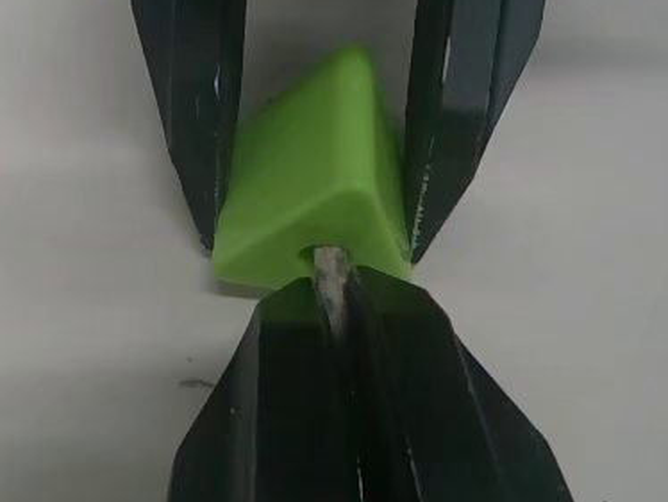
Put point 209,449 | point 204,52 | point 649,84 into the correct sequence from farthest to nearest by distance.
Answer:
point 649,84 → point 204,52 → point 209,449

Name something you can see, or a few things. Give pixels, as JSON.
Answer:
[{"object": "lace", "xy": [327, 277]}]

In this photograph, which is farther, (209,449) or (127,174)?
(127,174)

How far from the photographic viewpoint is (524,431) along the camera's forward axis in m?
0.07

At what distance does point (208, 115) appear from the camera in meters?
0.10

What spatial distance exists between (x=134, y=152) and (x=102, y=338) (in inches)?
1.34

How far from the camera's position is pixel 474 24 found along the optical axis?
0.10 metres

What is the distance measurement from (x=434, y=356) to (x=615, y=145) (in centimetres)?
8.1

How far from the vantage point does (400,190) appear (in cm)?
11.2

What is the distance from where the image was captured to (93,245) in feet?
0.38

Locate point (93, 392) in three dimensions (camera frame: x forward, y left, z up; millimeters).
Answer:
(107, 37, -22)

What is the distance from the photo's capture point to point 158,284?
11.5 cm

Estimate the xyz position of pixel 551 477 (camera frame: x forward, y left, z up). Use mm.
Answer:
(64, -19, -20)

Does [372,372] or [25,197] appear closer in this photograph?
[372,372]

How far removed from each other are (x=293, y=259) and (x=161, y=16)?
0.04 meters

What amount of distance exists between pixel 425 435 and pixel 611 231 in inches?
3.10

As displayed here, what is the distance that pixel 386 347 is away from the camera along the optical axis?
72 mm

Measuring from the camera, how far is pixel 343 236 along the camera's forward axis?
9.9 cm
